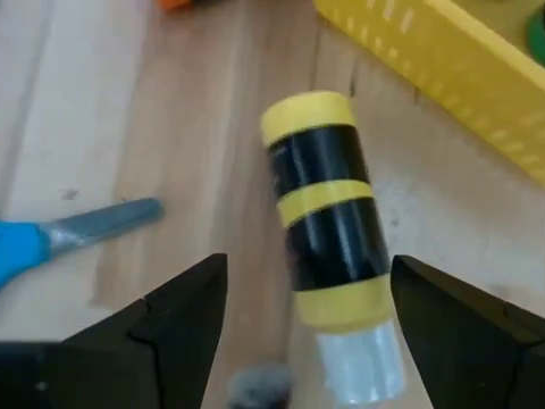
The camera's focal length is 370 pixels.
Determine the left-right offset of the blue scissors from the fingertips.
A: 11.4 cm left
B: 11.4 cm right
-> A
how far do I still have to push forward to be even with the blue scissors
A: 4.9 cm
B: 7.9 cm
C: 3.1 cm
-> C
